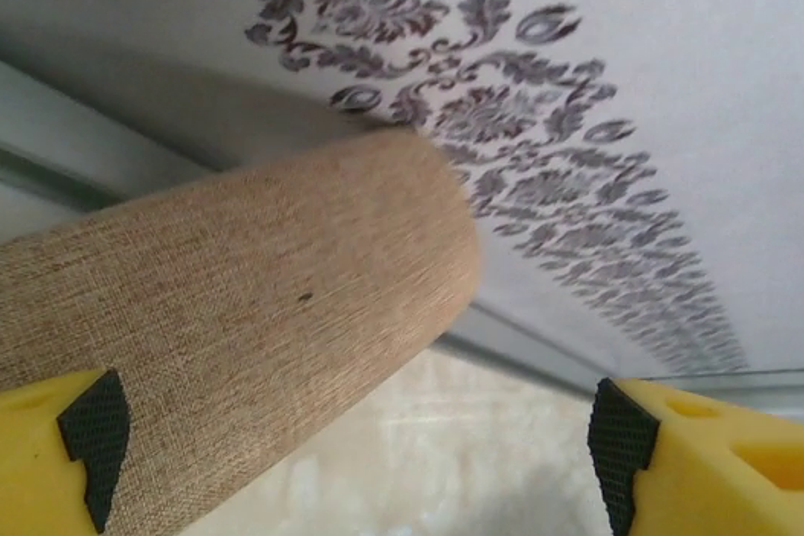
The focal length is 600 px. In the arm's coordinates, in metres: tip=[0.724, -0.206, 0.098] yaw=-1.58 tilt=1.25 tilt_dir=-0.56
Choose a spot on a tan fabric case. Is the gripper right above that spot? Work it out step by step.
Tan fabric case: pixel (228, 289)
Going straight down, the gripper lands at: (201, 419)
Gap right in the picture ~ 0.001 m
Gap up in the picture ~ 0.025 m
Picture right, in the arm's axes = (cos(yaw), sin(yaw)) = (cos(-1.58), sin(-1.58)) = (-0.009, -1.000)
Picture up, in the arm's axes = (-sin(yaw), cos(yaw)) = (1.000, -0.009)
Move = gap right * picture right + gap up * picture up = 0.001 * (-0.009, -1.000) + 0.025 * (1.000, -0.009) = (0.025, -0.001) m
New position = tip + move = (0.724, -0.206) + (0.025, -0.001) = (0.749, -0.207) m
Distance to move = sqrt(0.025**2 + (-0.001)**2) = 0.025 m
Lined up (within 0.02 m)? 0.025 >= 0.02, so no
